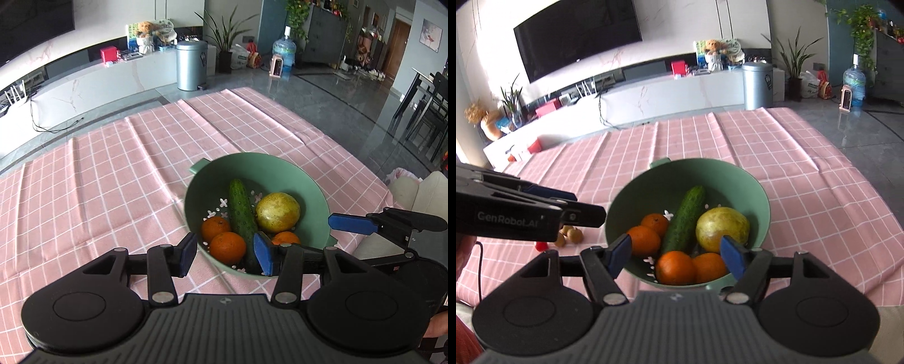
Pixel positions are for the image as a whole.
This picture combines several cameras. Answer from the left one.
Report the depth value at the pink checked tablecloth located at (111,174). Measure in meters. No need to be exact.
about 0.38 meters
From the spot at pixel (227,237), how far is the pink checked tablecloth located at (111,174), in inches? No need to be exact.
about 11 inches
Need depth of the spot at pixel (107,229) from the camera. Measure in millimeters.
about 304 millimeters
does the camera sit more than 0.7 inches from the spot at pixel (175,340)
yes
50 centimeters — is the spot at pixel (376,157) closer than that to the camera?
no
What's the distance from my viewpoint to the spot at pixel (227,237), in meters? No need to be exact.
about 0.25 meters
